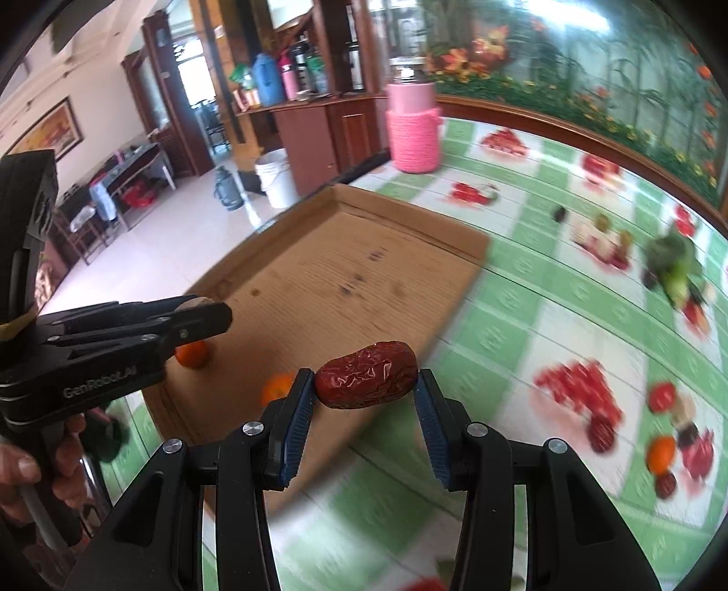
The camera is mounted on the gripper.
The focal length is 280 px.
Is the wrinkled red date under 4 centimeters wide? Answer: Yes
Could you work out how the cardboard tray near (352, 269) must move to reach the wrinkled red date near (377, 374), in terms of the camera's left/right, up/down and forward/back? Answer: 1.5 centimeters right, 6.1 centimeters down, 15.8 centimeters back
